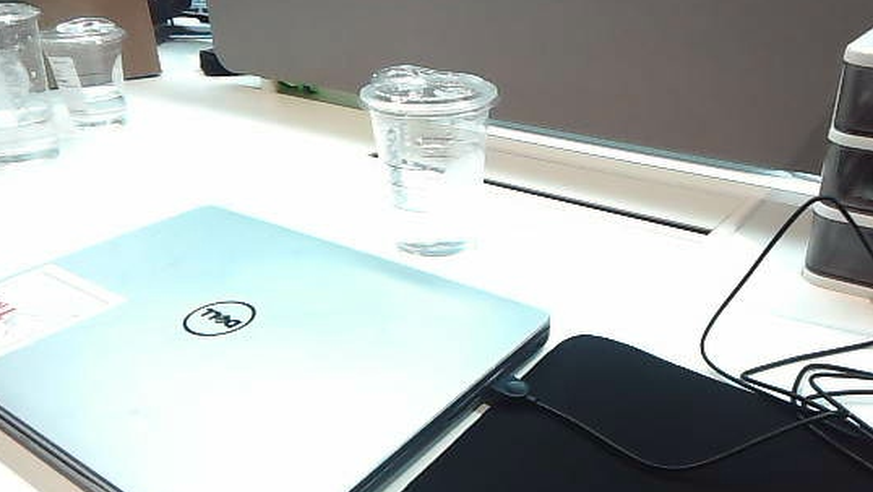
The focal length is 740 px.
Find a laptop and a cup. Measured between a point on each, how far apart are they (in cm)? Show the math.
Laptop: pixel (244, 358), depth ~ 39.4 cm
Cup: pixel (434, 164), depth ~ 50.1 cm
Offset across the image ~ 15.1 cm
Depth offset = 50.1 - 39.4 = 10.7 cm
Total distance = sqrt(offset across the image**2 + depth offset**2) = sqrt(15.1**2 + 10.7**2) = 18.5 cm
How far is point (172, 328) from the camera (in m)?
0.421
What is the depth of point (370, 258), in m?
0.500
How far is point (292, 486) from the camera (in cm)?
30.9
